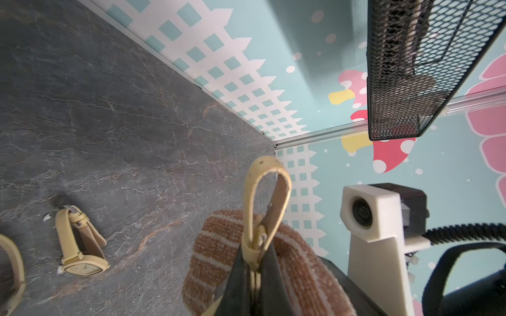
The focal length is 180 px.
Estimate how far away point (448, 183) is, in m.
0.535
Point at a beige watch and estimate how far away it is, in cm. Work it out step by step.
Location: (81, 265)
Edges: (77, 207), (87, 276)
Size in pixels = sqrt((87 - 77)^2 + (276 - 207)^2) = 70 px
True size ≈ 7.5 cm
Distance = focal length * true size / size in pixels = 180 * 7.5 / 70 = 19.3 cm
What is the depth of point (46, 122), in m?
0.196
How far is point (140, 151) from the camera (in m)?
0.280
